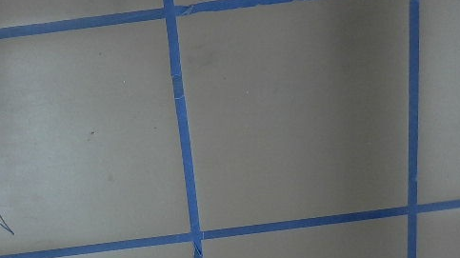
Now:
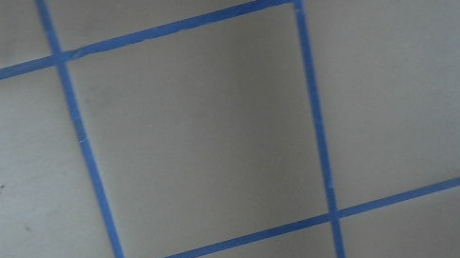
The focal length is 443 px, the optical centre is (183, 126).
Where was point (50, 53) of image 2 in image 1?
[162, 6]
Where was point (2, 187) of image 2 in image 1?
[92, 133]
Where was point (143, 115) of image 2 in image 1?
[242, 81]
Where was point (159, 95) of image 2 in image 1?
[261, 63]
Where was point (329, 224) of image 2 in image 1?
[406, 217]
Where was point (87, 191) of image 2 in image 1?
[173, 149]
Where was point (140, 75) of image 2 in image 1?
[246, 40]
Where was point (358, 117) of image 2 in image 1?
[454, 113]
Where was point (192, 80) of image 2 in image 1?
[297, 52]
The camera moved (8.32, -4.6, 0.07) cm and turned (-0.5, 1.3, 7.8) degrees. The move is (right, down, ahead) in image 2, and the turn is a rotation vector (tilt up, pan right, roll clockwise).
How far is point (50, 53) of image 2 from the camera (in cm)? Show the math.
In image 1: (162, 6)
Lens distortion: small
Without the rotation = (162, 6) rotated by (0.5, -1.3, -7.8) degrees = (135, 6)
Shift in x = 135 − 50 = 85 px
Pixels from centre = 135 − 183 = -48 px
Depth = (focal length × move right − pixels from centre × move ahead) / shift = (443 × 8.32 − (-48) × 0.07) / 85 = (3685.76 − (-3.36)) / 85 = 3689.12 / 85 = 43.4 cm
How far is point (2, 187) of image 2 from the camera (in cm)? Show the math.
In image 1: (92, 133)
Lens distortion: small
Without the rotation = (92, 133) rotated by (0.5, -1.3, -7.8) degrees = (83, 142)
Shift in x = 83 − 2 = 81 px
Pixels from centre = 83 − 183 = -100 px
Depth = (focal length × move right − pixels from centre × move ahead) / shift = (443 × 8.32 − (-100) × 0.07) / 81 = (3685.76 − (-7)) / 81 = 3692.76 / 81 = 45.6 cm
